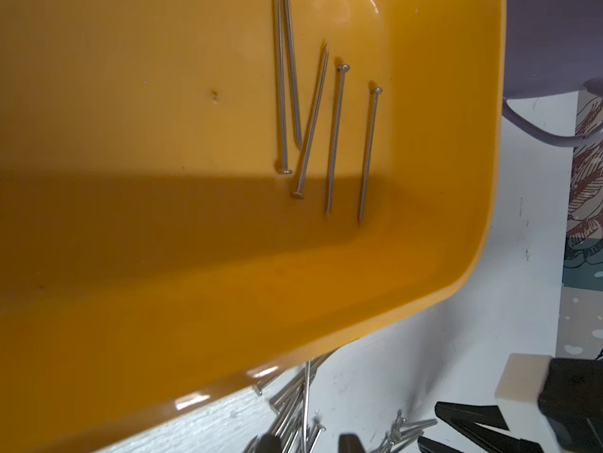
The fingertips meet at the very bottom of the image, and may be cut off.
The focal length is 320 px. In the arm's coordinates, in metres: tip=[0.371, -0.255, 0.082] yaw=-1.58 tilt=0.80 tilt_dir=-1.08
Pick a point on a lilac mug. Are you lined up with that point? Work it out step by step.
Lilac mug: pixel (580, 33)
Going straight down, the gripper lands at: (215, 373)
Offset right in the picture ≈ 0.198 m
Offset up in the picture ≈ 0.168 m
Picture right, in the arm's axes = (cos(yaw), sin(yaw)) = (cos(-1.58), sin(-1.58)) = (-0.009, -1.000)
Picture up, in the arm's axes = (-sin(yaw), cos(yaw)) = (1.000, -0.009)
Move = offset right × picture right + offset up × picture up = 0.198 × (-0.009, -1.000) + 0.168 × (1.000, -0.009) = (0.166, -0.200) m
New position = tip + move = (0.371, -0.255) + (0.166, -0.200) = (0.537, -0.455) m
Distance to move = √(0.166² + (-0.200)²) = 0.260 m
Lined up (within 0.02 m)? 0.260 ≥ 0.02, so no
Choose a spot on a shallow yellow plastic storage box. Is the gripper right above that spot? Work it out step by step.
Shallow yellow plastic storage box: pixel (98, 263)
Going straight down, the gripper lands at: (215, 373)
Offset right in the picture ≈ -0.040 m
Offset up in the picture ≈ 0.050 m
Picture right, in the arm's axes = (cos(yaw), sin(yaw)) = (cos(-1.58), sin(-1.58)) = (-0.009, -1.000)
Picture up, in the arm's axes = (-sin(yaw), cos(yaw)) = (1.000, -0.009)
Move = offset right × picture right + offset up × picture up = -0.040 × (-0.009, -1.000) + 0.050 × (1.000, -0.009) = (0.050, 0.040) m
New position = tip + move = (0.371, -0.255) + (0.050, 0.040) = (0.421, -0.215) m
Distance to move = √(0.050² + 0.040²) = 0.064 m
Lined up (within 0.02 m)? 0.064 ≥ 0.02, so no
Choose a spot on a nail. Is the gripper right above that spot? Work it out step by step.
Nail: pixel (317, 98)
Going straight down, the gripper lands at: (215, 373)
Offset right in the picture ≈ 0.056 m
Offset up in the picture ≈ 0.121 m
Picture right, in the arm's axes = (cos(yaw), sin(yaw)) = (cos(-1.58), sin(-1.58)) = (-0.009, -1.000)
Picture up, in the arm's axes = (-sin(yaw), cos(yaw)) = (1.000, -0.009)
Move = offset right × picture right + offset up × picture up = 0.056 × (-0.009, -1.000) + 0.121 × (1.000, -0.009) = (0.120, -0.057) m
New position = tip + move = (0.371, -0.255) + (0.120, -0.057) = (0.491, -0.312) m
Distance to move = √(0.120² + (-0.057)²) = 0.133 m
Lined up (within 0.02 m)? 0.133 ≥ 0.02, so no
